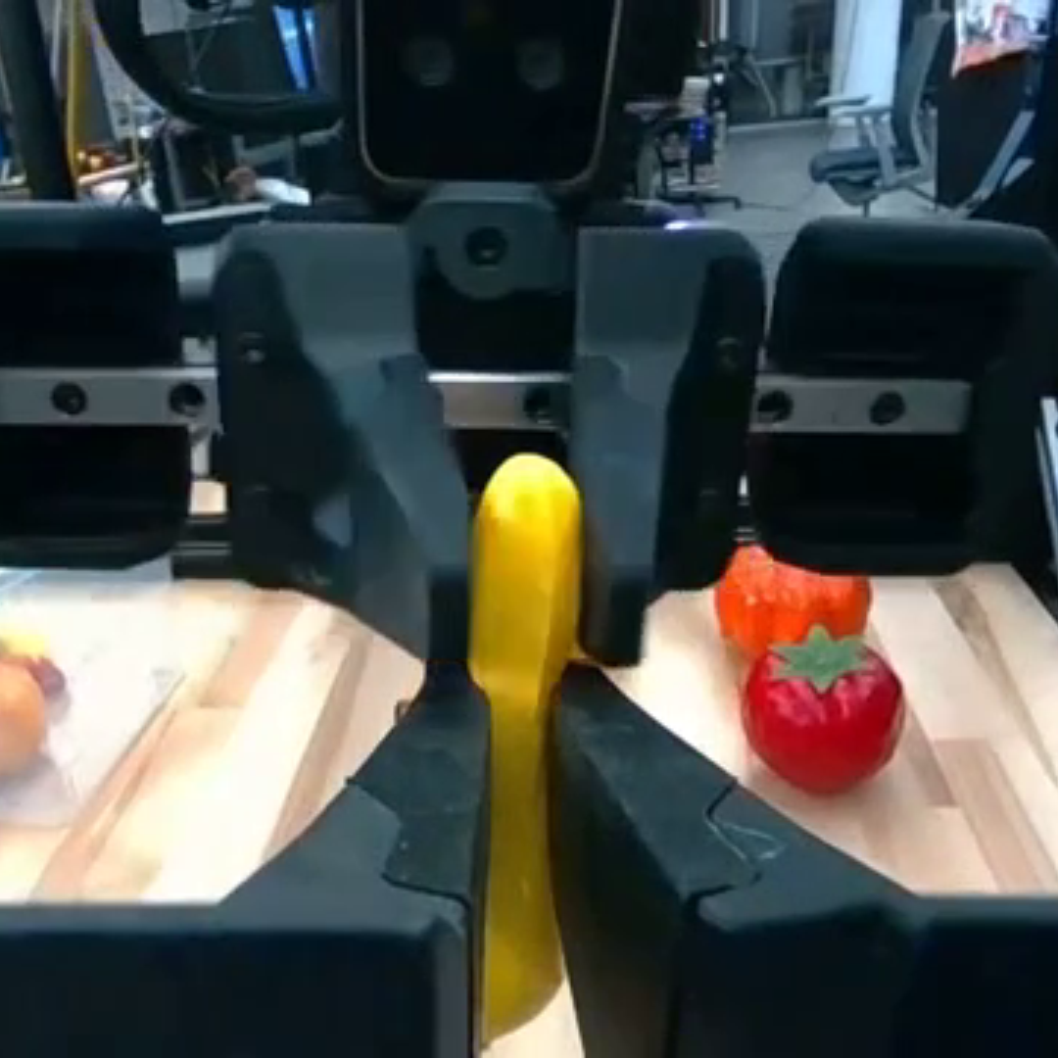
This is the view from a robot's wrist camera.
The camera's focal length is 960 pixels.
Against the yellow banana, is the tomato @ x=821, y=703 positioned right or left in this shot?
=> right
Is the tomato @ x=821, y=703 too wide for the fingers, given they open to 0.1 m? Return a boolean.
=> false
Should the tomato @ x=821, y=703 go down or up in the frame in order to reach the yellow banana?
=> up
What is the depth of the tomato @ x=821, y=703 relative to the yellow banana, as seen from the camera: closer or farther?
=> farther
